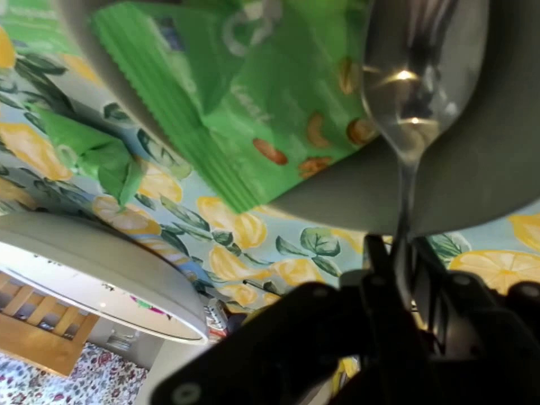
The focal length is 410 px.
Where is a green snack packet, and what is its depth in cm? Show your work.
Location: (91, 151)
Edge pixels: (72, 169), (100, 131)
Apparent span = sqrt((100 - 72)^2 + (169 - 131)^2) = 47 px
True span: about 3.4 cm
Depth = focal length * true span / apparent span = 410 * 3.4 / 47 = 29.7 cm
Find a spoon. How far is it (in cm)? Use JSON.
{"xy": [426, 35], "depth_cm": 12.1}
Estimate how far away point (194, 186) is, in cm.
33.5
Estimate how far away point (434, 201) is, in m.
0.146
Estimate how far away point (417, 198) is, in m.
0.152
